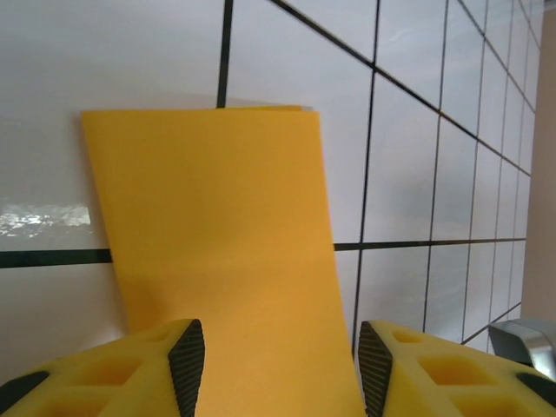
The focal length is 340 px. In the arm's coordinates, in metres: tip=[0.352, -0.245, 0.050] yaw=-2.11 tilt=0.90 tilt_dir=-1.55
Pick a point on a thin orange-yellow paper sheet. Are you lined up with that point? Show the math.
Thin orange-yellow paper sheet: pixel (213, 195)
Spot straight below the gripper: (208, 308)
Gap right in the picture ≈ 0.002 m
Gap up in the picture ≈ 0.038 m
Picture right, in the arm's axes = (cos(yaw), sin(yaw)) = (cos(-2.11), sin(-2.11)) = (-0.513, -0.858)
Picture up, in the arm's axes = (-sin(yaw), cos(yaw)) = (0.858, -0.513)
Move = gap right × picture right + gap up × picture up = 0.002 × (-0.513, -0.858) + 0.038 × (0.858, -0.513) = (0.032, -0.021) m
Target = tip + move = (0.352, -0.245) + (0.032, -0.021) = (0.384, -0.266) m
Length of the move = √(0.032² + (-0.021)²) = 0.038 m
Lined up (within 0.02 m)? 0.038 ≥ 0.02, so no
